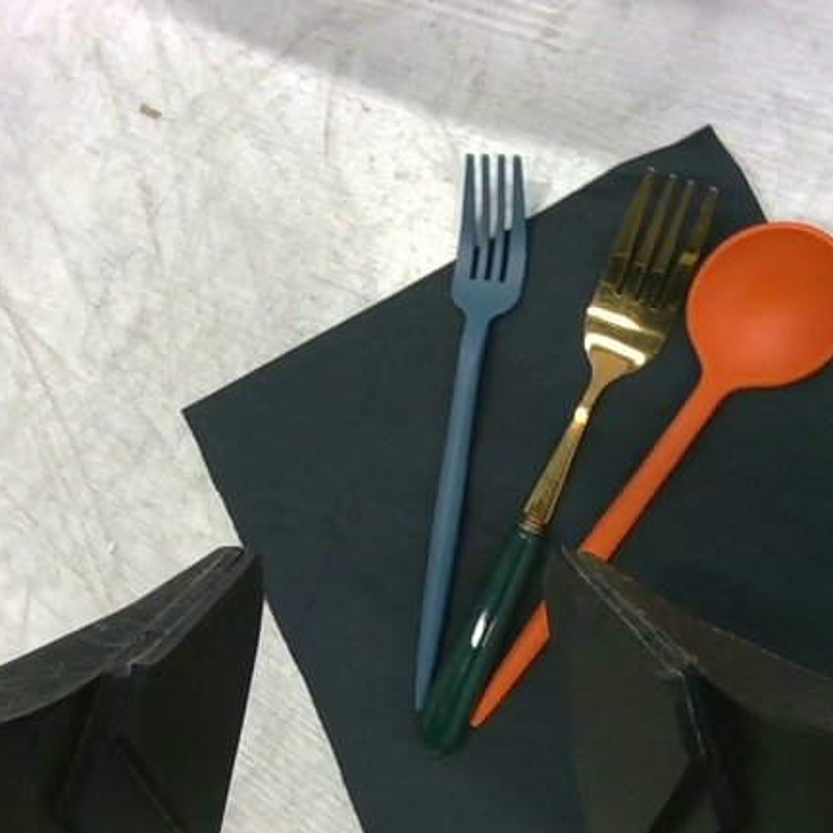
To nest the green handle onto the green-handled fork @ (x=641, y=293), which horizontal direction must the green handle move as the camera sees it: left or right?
right
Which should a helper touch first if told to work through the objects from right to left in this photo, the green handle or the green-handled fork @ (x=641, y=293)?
the green-handled fork
